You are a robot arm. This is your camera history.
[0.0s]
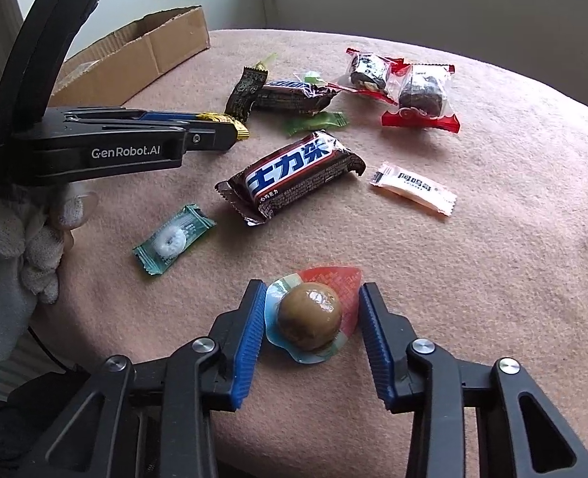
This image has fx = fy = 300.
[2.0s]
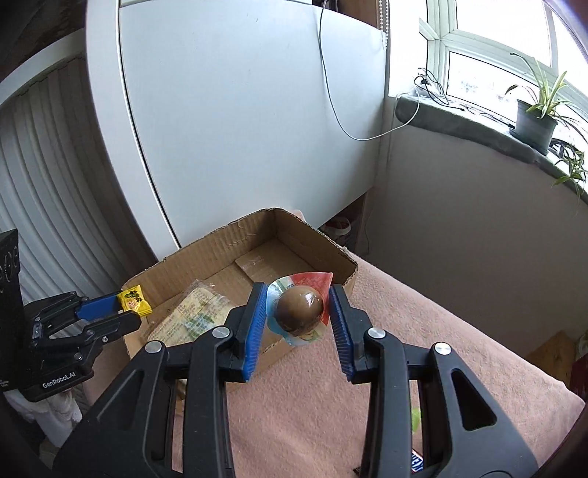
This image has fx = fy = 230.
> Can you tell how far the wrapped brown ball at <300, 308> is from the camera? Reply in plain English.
Close to 0.106 m.
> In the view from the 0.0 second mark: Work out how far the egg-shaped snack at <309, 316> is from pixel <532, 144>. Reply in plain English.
It comes to 0.224 m.
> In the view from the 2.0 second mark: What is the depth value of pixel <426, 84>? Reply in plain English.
That's 0.628 m.
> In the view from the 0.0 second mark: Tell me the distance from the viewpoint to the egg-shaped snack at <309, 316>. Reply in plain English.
Approximately 0.111 m.
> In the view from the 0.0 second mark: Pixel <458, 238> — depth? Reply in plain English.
Somewhere near 0.139 m.
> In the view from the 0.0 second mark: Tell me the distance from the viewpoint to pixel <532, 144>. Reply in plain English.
Maybe 0.175 m.
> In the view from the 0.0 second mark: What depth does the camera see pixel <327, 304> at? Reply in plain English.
Close to 0.113 m.
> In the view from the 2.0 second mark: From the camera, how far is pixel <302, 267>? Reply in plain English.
0.320 m, roughly.
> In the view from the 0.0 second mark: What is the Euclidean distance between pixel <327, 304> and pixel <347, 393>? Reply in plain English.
I get 0.038 m.
